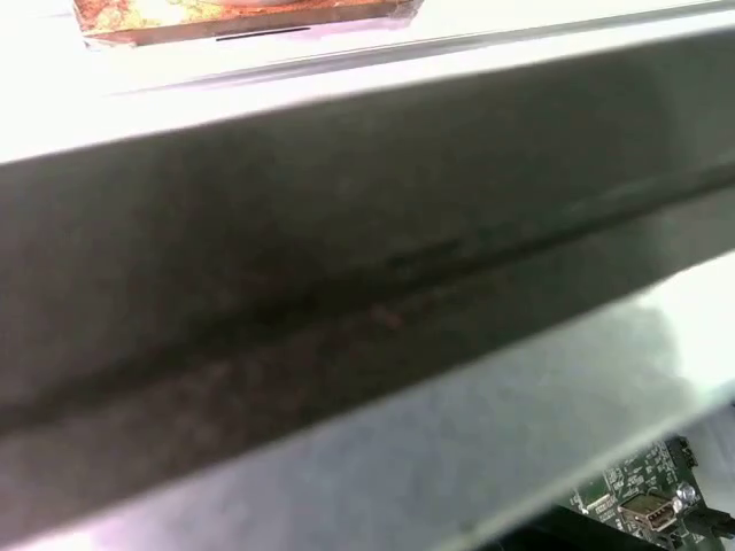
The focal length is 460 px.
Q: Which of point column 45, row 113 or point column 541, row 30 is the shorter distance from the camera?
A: point column 45, row 113
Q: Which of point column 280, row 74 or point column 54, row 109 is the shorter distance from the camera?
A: point column 54, row 109
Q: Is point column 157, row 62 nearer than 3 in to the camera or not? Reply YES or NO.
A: NO
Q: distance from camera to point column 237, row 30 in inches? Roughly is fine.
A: ~8 in
